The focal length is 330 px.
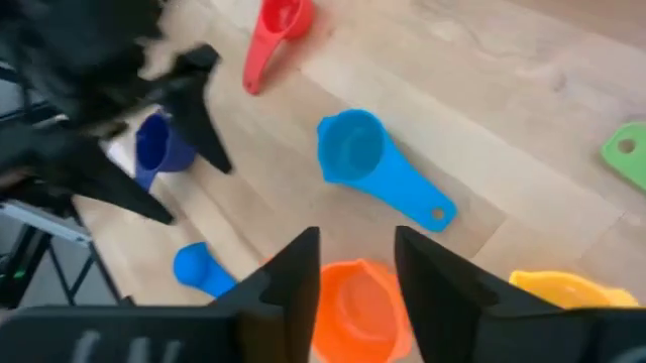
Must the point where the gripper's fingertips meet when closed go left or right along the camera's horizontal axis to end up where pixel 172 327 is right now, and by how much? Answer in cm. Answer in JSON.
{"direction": "left", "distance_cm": 2.7}

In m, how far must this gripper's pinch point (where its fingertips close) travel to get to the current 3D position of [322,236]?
0.222

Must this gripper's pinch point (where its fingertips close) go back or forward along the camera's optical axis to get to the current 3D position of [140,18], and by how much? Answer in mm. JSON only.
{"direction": "forward", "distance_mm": 79}

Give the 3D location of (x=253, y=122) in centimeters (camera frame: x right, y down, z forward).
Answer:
(-8.4, -7.3, 38.9)

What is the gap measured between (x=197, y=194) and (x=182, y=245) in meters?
0.072

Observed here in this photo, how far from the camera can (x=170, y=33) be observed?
1.616 feet

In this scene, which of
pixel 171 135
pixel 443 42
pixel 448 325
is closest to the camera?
pixel 448 325

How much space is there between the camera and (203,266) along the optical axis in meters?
0.391

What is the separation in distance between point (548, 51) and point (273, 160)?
270 millimetres

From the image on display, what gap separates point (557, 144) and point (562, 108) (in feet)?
0.089

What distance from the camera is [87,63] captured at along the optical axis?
18.8 centimetres

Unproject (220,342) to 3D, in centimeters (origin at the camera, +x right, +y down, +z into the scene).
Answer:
(-1.1, 1.8, 3.6)

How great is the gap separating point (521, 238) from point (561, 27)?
16.2cm

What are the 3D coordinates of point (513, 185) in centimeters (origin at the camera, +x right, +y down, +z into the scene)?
(14.5, 0.1, 24.9)

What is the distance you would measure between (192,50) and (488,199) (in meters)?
0.262

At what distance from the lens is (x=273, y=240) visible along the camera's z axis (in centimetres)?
35.7

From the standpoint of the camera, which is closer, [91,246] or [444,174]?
[444,174]

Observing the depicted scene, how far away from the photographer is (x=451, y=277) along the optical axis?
2.71 inches

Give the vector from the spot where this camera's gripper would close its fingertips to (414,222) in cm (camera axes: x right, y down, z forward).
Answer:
(6.8, 1.5, 17.5)

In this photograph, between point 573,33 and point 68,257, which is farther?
point 68,257

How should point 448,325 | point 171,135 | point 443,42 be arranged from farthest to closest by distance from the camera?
point 171,135 > point 443,42 > point 448,325

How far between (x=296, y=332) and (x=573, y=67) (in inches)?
11.02

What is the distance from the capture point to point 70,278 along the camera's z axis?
2.288m

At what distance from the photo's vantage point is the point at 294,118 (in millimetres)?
360

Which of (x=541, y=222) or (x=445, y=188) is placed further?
(x=445, y=188)

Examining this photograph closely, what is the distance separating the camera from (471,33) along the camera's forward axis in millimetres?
275

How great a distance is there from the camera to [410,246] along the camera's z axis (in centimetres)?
8.8
